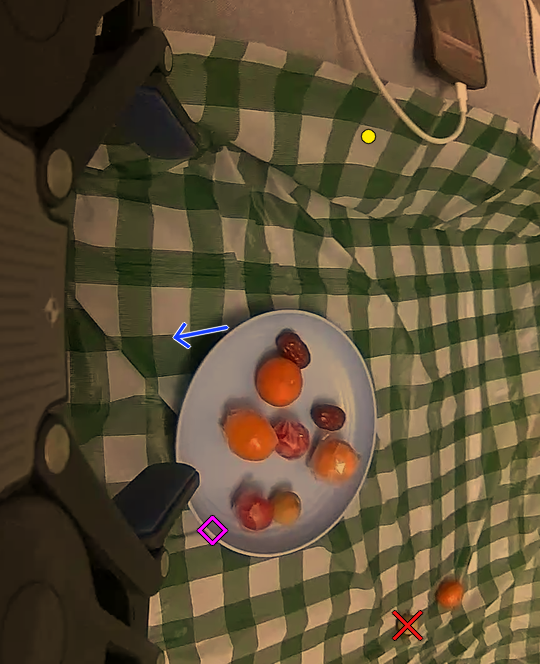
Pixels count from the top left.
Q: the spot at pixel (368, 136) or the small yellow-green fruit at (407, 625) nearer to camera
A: The spot at pixel (368, 136) sits closer.
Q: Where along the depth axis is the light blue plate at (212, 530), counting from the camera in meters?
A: 0.317 m from the camera.
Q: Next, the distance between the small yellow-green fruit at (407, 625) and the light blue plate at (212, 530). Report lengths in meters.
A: Looks like 0.323 m.
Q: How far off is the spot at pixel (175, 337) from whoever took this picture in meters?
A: The camera is 0.327 m from the spot at pixel (175, 337).
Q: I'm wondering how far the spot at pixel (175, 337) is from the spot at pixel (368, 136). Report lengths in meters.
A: Roughly 0.205 m in a straight line.
